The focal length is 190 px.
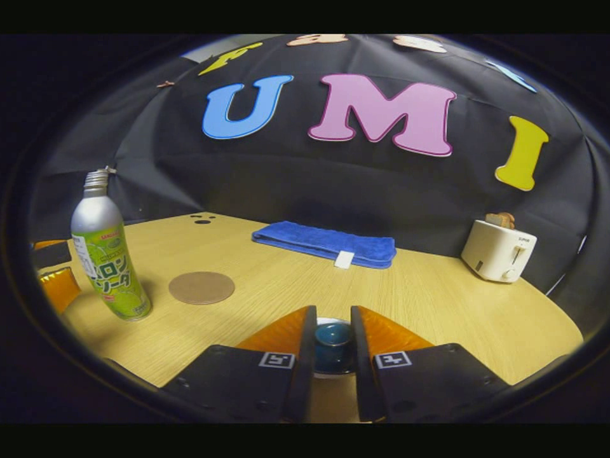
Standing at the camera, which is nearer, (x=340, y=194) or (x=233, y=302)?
(x=233, y=302)

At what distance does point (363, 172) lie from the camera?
1.544 feet

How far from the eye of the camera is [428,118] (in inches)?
12.89

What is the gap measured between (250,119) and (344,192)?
0.40 metres

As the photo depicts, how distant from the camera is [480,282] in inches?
12.55

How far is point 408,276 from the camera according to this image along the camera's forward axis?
0.36 meters

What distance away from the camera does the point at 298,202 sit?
0.57 m

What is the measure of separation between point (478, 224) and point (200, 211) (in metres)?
0.96

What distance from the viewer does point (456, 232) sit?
0.45 meters

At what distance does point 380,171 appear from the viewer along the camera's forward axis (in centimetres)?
45.5

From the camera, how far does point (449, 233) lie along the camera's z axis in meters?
0.46

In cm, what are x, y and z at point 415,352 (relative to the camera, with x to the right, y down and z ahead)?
(4.6, 6.1, 5.5)

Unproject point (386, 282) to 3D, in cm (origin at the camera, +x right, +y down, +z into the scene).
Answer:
(15.3, 11.3, 32.9)

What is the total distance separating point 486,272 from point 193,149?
0.98m

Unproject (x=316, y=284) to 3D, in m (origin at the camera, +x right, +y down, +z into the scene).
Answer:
(0.017, 0.102, 0.302)

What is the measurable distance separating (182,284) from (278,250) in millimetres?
236

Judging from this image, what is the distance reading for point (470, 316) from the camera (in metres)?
0.19

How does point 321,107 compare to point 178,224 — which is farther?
point 178,224

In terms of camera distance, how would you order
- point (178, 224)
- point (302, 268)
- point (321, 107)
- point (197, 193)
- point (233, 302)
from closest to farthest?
1. point (233, 302)
2. point (302, 268)
3. point (321, 107)
4. point (178, 224)
5. point (197, 193)

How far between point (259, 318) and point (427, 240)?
20.64 inches

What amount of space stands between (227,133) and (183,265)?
47.9 centimetres

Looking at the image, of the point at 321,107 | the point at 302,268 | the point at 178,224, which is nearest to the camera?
the point at 302,268

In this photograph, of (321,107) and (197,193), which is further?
(197,193)
